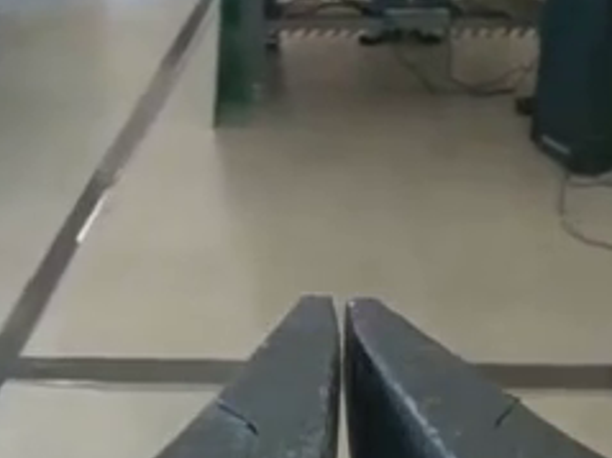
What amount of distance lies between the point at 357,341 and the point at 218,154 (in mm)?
2412

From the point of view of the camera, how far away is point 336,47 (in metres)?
3.221

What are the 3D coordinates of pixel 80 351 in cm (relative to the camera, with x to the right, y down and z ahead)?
(-46.4, 25.1, 169.3)

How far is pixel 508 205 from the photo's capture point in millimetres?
2162

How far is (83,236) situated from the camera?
208.3 cm

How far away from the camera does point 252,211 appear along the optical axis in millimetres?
2185

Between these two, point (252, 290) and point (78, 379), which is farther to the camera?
point (252, 290)

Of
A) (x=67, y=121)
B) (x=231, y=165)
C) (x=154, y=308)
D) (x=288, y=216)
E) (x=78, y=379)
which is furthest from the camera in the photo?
(x=67, y=121)

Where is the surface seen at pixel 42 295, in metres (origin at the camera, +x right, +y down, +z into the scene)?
(-0.601, 0.150, 1.865)

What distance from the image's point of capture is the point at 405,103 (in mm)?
2751

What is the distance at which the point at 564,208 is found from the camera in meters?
2.153

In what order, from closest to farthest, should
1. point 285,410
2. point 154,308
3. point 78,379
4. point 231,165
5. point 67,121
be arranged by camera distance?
point 285,410 < point 78,379 < point 154,308 < point 231,165 < point 67,121

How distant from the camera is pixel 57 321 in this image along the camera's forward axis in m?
1.789

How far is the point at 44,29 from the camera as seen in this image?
3.561 m

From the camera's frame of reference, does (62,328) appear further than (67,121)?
No

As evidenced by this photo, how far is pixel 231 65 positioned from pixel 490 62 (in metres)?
0.959

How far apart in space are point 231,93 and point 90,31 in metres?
1.057

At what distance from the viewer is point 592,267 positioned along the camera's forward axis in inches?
75.82

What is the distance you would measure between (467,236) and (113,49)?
1.873 m

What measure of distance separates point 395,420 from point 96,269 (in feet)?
6.390

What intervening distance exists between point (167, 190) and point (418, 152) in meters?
0.736

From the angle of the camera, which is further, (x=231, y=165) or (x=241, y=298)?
(x=231, y=165)

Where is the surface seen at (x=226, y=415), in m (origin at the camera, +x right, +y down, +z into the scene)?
(-0.007, 0.016, 0.073)
